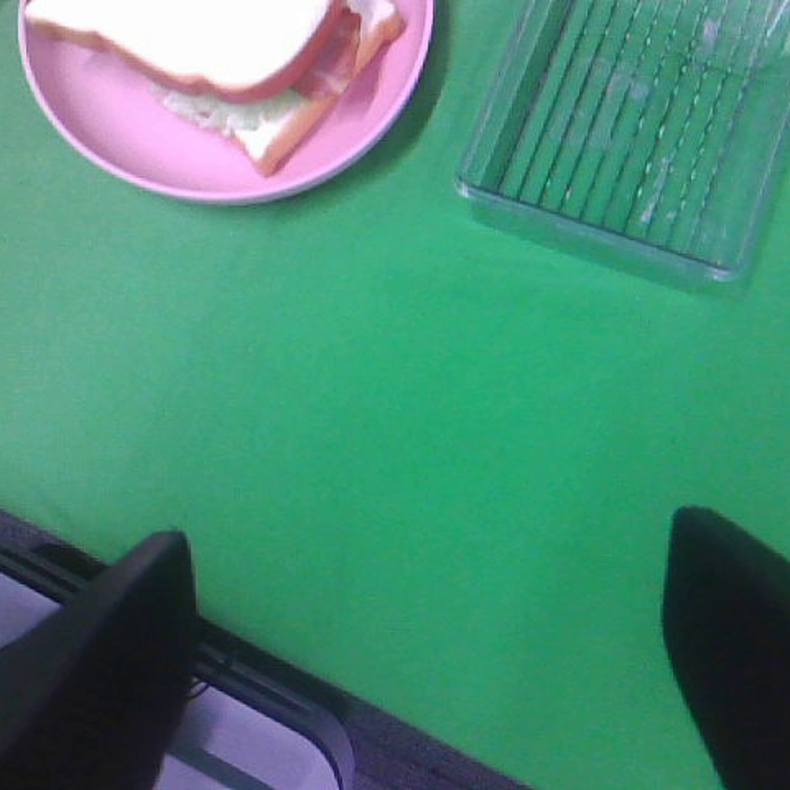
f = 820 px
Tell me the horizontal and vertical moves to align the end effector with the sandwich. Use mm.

Left: 67 mm / up: 63 mm

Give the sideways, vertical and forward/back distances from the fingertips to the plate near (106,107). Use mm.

Left: 150 mm / up: 44 mm / forward: 343 mm

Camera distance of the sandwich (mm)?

380 mm

